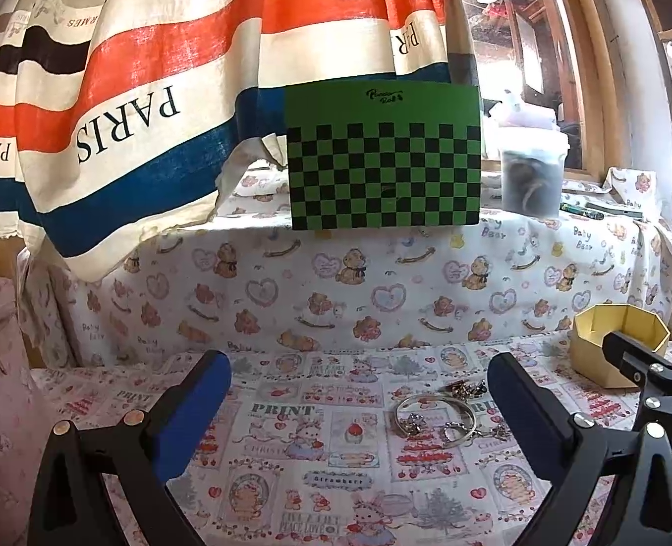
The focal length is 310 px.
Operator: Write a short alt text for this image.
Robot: Two black gripper arms reach over a patterned cloth with metal bangles and a gold box on it.
Operator: Which is at a greater distance from the camera, point (329, 224) or point (233, 446)?
Robot: point (329, 224)
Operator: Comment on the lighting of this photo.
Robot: Daylit, with a bright window at the upper right.
Operator: Depth reading at the printed cloth seen at (309, 474) (centimetres)?
Robot: Looks like 17.2 cm.
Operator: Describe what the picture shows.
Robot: Robot gripper arms extend over a surface covered in printed cloth, with silvery bangles, a gold open box, a green and black checkered panel, a lidded tub by a window and a striped curtain reading PARIS.
Operator: Depth reading at point (119, 312) (centimetres)?
Robot: It's about 33.0 cm away.
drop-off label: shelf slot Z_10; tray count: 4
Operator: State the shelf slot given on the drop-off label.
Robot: Z_10
